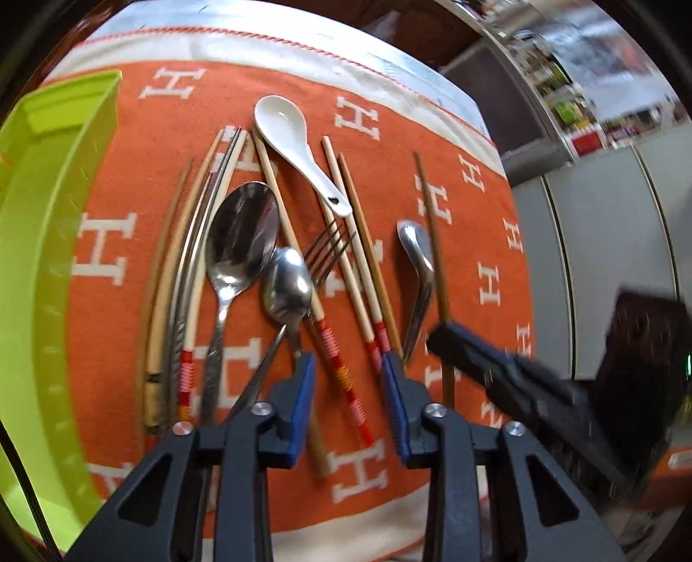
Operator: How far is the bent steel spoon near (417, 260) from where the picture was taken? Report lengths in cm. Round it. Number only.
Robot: 19
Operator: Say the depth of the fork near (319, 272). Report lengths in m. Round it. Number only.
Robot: 0.17
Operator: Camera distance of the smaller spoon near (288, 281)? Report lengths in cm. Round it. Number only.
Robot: 15
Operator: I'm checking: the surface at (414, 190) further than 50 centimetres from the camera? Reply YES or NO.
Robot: NO
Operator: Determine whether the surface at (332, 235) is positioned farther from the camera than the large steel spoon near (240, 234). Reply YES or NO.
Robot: YES
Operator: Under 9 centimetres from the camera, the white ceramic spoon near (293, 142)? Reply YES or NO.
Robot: NO
